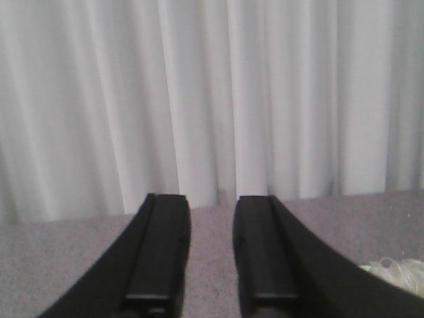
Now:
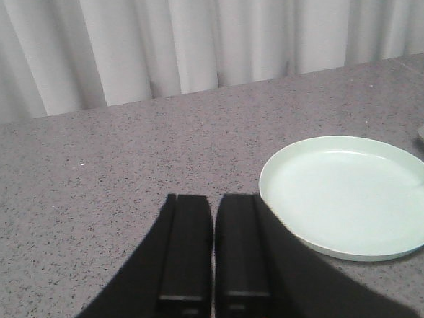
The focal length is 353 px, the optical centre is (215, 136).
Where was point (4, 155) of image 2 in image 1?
[88, 248]
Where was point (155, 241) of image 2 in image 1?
on the gripper
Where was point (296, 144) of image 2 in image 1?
hidden
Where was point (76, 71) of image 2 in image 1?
[151, 178]
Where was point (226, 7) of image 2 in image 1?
[279, 135]
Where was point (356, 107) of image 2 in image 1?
[394, 236]
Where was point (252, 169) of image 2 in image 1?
hidden
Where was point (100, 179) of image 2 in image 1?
hidden
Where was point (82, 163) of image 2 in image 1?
hidden
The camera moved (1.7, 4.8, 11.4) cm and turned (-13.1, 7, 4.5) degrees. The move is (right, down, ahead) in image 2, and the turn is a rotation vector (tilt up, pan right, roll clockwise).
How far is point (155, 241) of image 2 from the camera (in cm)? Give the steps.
In image 1: it moves with the camera, so can't triangulate
Estimated depth ≈ 8.7 cm
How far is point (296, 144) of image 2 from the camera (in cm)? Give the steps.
In image 1: hidden, so can't triangulate
Estimated depth ≈ 44.3 cm
